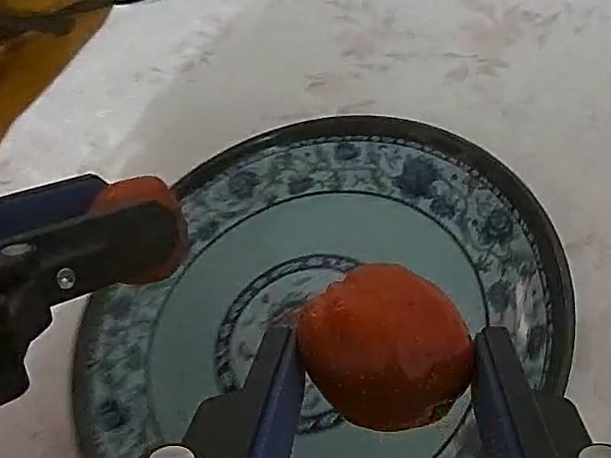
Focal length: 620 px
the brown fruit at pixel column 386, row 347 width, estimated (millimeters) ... 30
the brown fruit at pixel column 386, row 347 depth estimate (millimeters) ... 109
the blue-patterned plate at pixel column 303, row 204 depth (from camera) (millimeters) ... 241
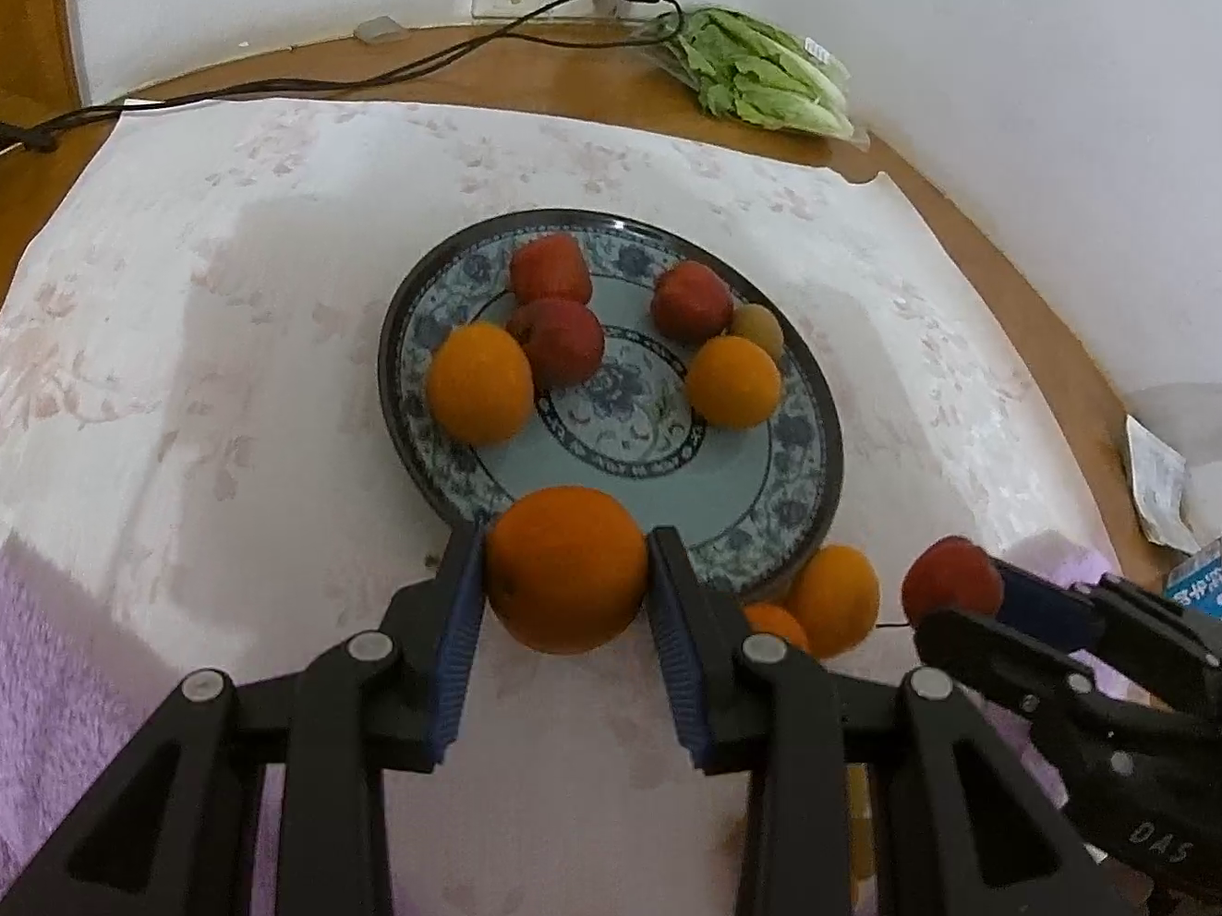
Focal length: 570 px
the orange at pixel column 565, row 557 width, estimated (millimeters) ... 32
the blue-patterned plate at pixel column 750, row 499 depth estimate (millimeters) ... 194
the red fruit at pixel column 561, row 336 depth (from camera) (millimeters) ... 179
